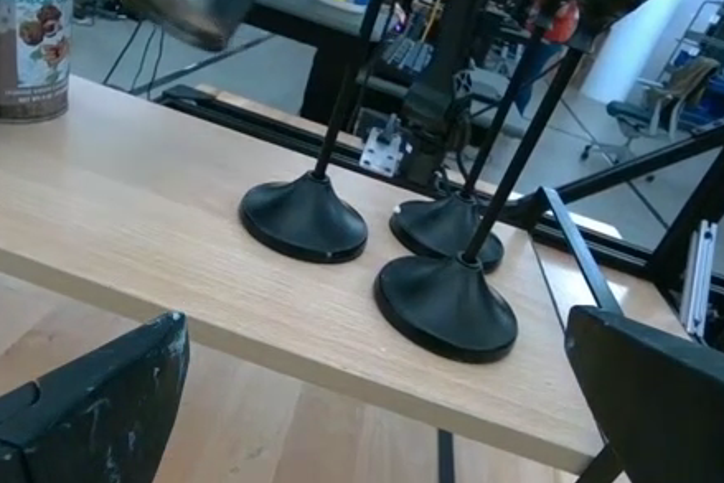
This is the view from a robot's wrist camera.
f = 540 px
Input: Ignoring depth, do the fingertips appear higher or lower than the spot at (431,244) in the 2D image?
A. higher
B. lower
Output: B. lower
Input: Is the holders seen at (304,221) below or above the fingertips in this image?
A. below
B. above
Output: B. above
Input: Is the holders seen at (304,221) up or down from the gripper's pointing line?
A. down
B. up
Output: A. down
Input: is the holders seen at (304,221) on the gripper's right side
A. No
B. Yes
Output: A. No
